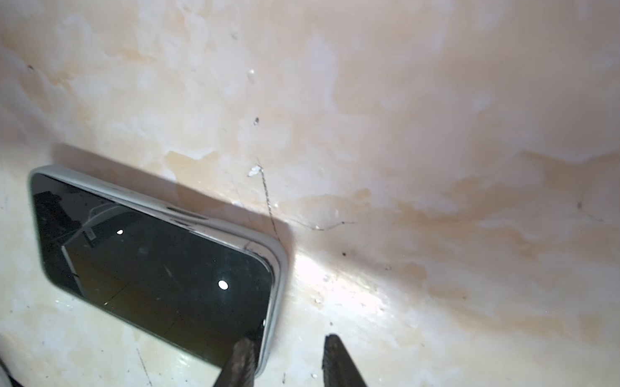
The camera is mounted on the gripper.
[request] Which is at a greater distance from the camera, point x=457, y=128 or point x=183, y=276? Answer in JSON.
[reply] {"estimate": "point x=183, y=276"}
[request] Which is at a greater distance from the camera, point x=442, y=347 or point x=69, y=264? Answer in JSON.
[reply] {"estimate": "point x=69, y=264"}
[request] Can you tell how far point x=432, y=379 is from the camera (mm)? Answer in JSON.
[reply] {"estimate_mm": 131}
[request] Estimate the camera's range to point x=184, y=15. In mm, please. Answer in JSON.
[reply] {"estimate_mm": 120}
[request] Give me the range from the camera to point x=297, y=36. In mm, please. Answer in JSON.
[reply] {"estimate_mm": 113}
